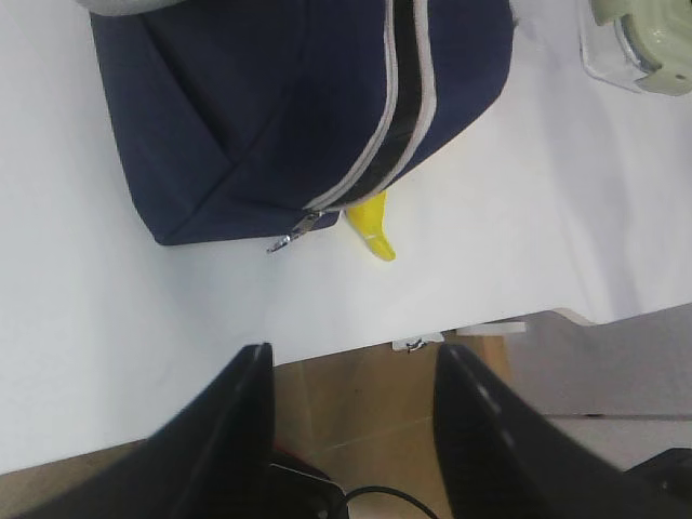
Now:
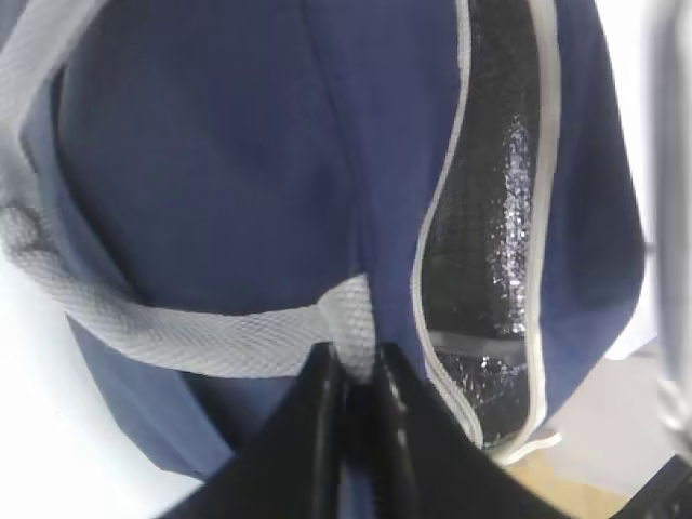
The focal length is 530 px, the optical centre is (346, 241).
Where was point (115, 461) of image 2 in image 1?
[143, 245]
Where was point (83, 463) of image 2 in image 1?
[119, 238]
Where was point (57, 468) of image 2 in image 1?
[99, 235]
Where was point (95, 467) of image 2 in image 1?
[127, 244]
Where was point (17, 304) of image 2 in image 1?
[91, 111]
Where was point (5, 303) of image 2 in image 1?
[83, 108]
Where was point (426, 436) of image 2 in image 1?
on the gripper
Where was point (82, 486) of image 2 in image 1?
[115, 255]
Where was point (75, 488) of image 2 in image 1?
[109, 255]
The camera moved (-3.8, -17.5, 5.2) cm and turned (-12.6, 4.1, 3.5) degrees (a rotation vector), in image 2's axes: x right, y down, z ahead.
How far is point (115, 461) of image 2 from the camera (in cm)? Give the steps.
Match in image 1: (143, 245)
Lens distortion: small
Without the rotation = (143, 245) rotated by (12.6, -4.1, -3.5) degrees = (90, 139)
Shift in y = 139 - 461 = -322 px
Pixels from centre = 139 - 241 = -102 px
Depth = (focal length · move down - pixels from centre · move ahead) / shift = (530 · (-17.5) - (-102) · 5.2) / (-322) = (-9275 - (-530.4)) / (-322) = -8744.6 / (-322) = 27.2 cm
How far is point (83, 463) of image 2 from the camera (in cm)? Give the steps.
Match in image 1: (119, 238)
Lens distortion: small
Without the rotation = (119, 238) rotated by (12.6, -4.1, -3.5) degrees = (63, 133)
Shift in y = 133 - 463 = -330 px
Pixels from centre = 133 - 241 = -108 px
Depth = (focal length · move down - pixels from centre · move ahead) / shift = (530 · (-17.5) - (-108) · 5.2) / (-330) = (-9275 - (-561.6)) / (-330) = -8713.4 / (-330) = 26.4 cm
